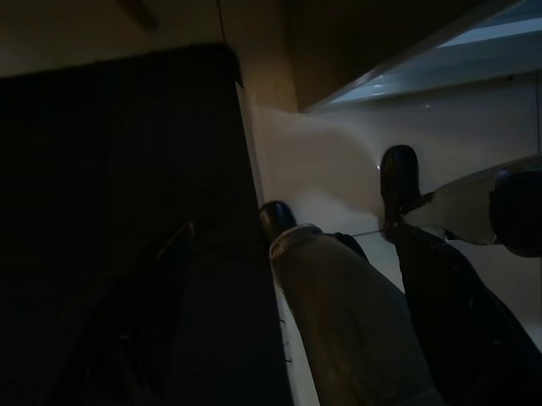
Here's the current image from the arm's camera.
Distance from camera: which is greater, point (128, 368) or point (342, 196)?
=> That's point (342, 196).
Estimate how far from the lens point (407, 243) is.
=> The camera is 9.8 centimetres from point (407, 243).
Looking at this photo, what's the depth of point (235, 30)?
=> Point (235, 30) sits about 58.4 centimetres away.
what is distance of point (432, 255) to the camera
=> Roughly 8.6 centimetres from the viewpoint.
Where along the depth axis is point (261, 163), counting from the camera?
=> Its depth is about 62.0 centimetres.
What's the depth to point (418, 54)?
=> The depth is 22.9 centimetres.
Give the 3D distance separating point (418, 54) and point (342, 196).
=> About 42.3 centimetres, straight-line.
